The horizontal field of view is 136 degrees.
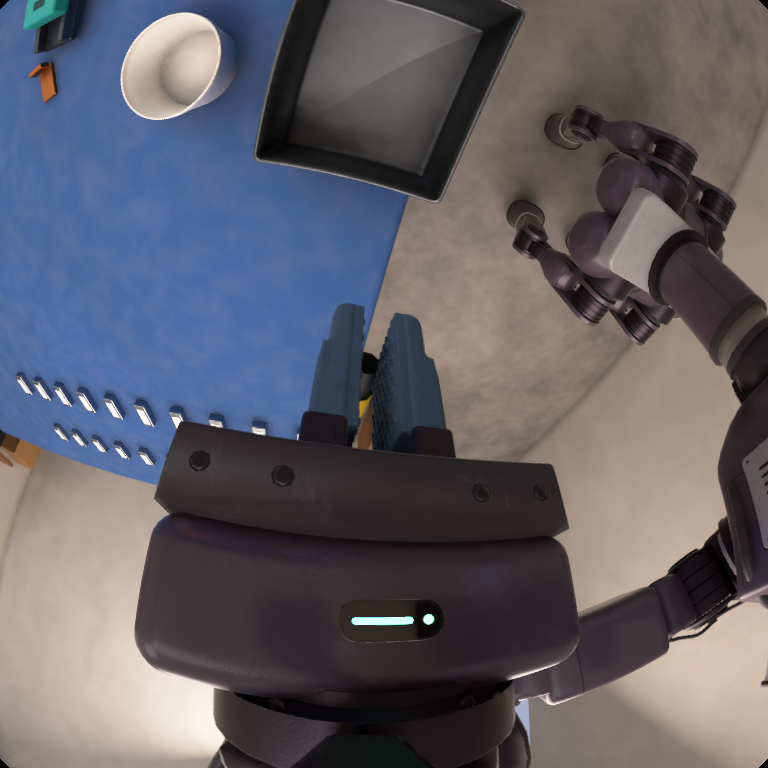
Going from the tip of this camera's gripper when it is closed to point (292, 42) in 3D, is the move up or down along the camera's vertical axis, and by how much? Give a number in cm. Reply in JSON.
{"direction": "up", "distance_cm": 21.5}

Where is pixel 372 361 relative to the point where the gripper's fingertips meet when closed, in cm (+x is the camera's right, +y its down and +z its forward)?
(0.1, 0.6, 0.5)

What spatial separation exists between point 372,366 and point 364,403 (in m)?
0.022

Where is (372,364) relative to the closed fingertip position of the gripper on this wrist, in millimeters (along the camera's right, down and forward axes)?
(1, 8, 4)

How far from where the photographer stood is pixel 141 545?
146.0 centimetres

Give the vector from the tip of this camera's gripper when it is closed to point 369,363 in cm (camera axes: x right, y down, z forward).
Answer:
(0.0, 0.7, 0.4)

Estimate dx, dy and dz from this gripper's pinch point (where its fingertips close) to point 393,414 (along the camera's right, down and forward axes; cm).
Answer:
(0.9, 2.5, -3.5)

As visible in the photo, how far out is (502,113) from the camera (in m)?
0.699

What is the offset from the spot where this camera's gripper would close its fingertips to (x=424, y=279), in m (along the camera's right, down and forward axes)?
(0.160, -0.382, 1.051)

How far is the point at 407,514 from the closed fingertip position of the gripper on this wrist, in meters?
0.081

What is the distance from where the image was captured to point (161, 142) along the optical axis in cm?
20.6

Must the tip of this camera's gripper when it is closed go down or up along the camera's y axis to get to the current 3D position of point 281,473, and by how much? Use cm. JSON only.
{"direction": "down", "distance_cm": 3.3}

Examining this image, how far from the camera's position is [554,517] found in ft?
0.222

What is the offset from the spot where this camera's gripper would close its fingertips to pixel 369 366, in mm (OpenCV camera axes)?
(0, 8, 3)

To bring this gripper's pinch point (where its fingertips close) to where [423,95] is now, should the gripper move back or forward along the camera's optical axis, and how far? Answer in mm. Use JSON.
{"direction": "forward", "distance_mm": 71}

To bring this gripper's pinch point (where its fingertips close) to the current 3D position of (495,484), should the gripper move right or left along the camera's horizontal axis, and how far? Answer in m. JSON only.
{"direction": "right", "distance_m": 0.032}

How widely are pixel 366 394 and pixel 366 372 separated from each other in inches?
0.69

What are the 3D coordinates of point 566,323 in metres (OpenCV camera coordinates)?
(0.857, -0.284, 1.336)

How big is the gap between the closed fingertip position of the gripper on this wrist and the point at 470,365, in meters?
1.476

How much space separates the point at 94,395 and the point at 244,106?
64.1cm
